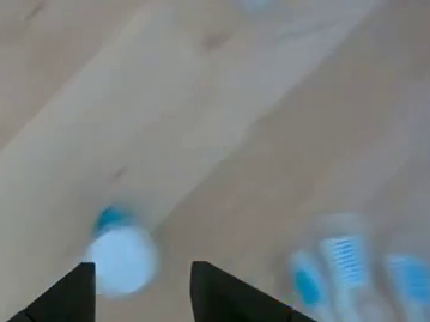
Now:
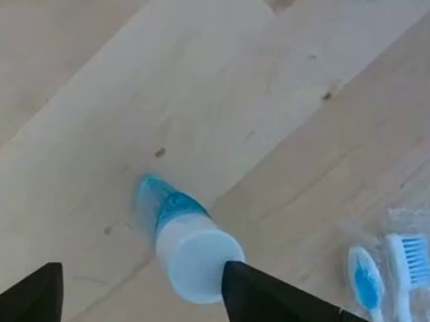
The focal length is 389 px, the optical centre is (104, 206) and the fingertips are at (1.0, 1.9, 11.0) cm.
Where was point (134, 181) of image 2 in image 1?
[97, 201]
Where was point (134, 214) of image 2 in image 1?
[97, 230]
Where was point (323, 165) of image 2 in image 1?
[258, 182]
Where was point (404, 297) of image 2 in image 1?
[343, 294]
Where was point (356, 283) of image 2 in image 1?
[299, 283]
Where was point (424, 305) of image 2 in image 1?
[362, 301]
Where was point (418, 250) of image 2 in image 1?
[350, 252]
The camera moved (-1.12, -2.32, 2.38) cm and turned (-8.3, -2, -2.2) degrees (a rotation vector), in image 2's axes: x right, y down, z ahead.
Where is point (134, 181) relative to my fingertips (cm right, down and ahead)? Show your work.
In image 1: (97, 201)
Lens distortion: small
Without the rotation = (97, 201) rotated by (8.3, 2, 2.2) degrees = (112, 144)
Disparity in y = 144 - 181 = -37 px
Pixels from centre = 144 - 206 = -62 px
Depth = (focal length · move down - pixels from centre · move ahead) / disparity = (389 · (-2.32) - (-62) · 2.38) / (-37) = (-902.48 - (-147.56)) / (-37) = -754.92 / (-37) = 20.4 cm
Right of the camera = (x - centre x) · depth / focal length = (134 - 104) · 20.4 / 389 = 1.6 cm
Down from the camera = (y - centre y) · depth / focal length = (181 - 206) · 20.4 / 389 = -1.3 cm
Offset = (right, down, depth) - fingertips = (1.6, -1.3, 20.4) - (1.0, 1.9, 11.0) = (0.6, -3.2, 9.4) cm
Would the fingertips close on that exact spot? no
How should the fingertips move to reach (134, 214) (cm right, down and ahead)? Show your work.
In image 1: (97, 230)
Lens distortion: small
Without the rotation = (97, 230) rotated by (8.3, 2, 2.2) degrees = (111, 174)
Disparity in y = 174 - 214 = -40 px
Pixels from centre = 174 - 206 = -32 px
Depth = (focal length · move down - pixels from centre · move ahead) / disparity = (389 · (-2.32) - (-32) · 2.38) / (-40) = (-902.48 - (-76.16)) / (-40) = -826.32 / (-40) = 20.7 cm
Right of the camera = (x - centre x) · depth / focal length = (134 - 104) · 20.7 / 389 = 1.6 cm
Down from the camera = (y - centre y) · depth / focal length = (214 - 206) · 20.7 / 389 = 0.4 cm
Offset = (right, down, depth) - fingertips = (1.6, 0.4, 20.7) - (1.0, 1.9, 11.0) = (0.6, -1.5, 9.7) cm
Would the fingertips close on that exact spot? no
